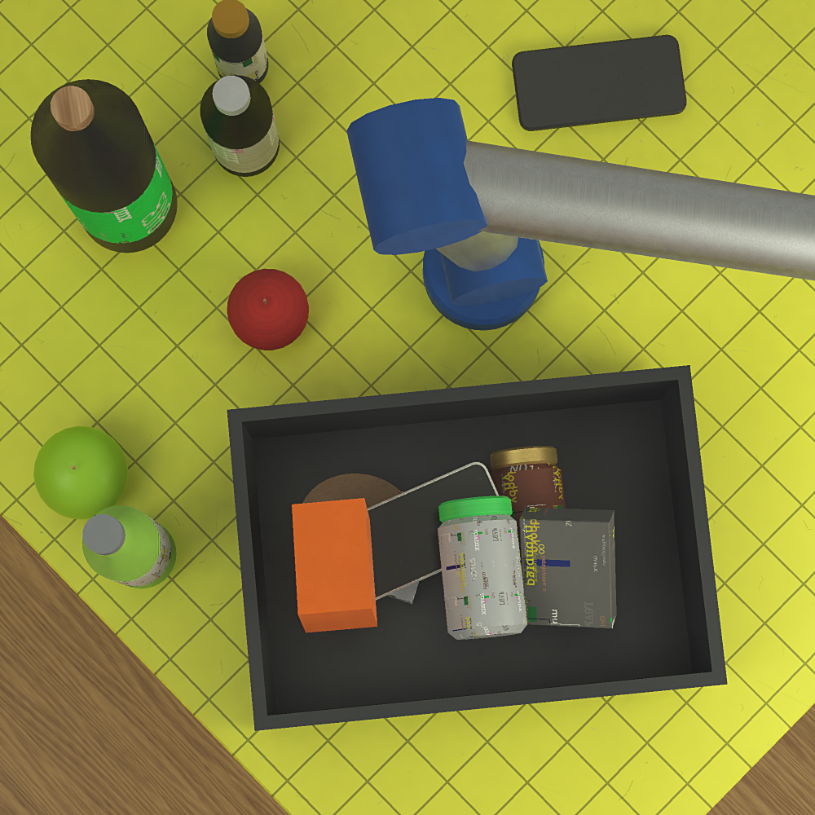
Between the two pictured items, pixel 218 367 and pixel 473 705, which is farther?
pixel 218 367

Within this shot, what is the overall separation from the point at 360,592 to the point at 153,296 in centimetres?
36.3

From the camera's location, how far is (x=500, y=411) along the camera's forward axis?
1.77 meters

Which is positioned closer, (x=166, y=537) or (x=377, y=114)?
(x=377, y=114)

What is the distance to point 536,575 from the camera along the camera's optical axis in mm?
1679

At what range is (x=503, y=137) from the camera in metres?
1.83

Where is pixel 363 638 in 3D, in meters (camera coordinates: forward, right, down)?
(1.770, -0.037, 0.199)

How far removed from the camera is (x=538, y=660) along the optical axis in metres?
1.77

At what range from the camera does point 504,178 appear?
141.1 centimetres

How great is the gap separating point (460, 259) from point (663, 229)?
0.20 metres

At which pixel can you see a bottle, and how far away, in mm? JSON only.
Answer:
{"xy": [240, 125], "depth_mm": 1704}

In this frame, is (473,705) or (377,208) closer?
(377,208)

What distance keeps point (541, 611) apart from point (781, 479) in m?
0.26

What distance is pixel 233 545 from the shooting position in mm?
1784

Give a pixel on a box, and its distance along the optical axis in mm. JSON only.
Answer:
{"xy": [569, 566], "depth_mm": 1670}

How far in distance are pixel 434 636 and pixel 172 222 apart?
43.0 centimetres

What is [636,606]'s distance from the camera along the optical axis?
177.3 centimetres

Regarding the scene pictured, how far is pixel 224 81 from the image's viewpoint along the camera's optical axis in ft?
5.51

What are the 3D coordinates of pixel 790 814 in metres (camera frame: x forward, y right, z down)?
(2.485, 0.462, 0.491)
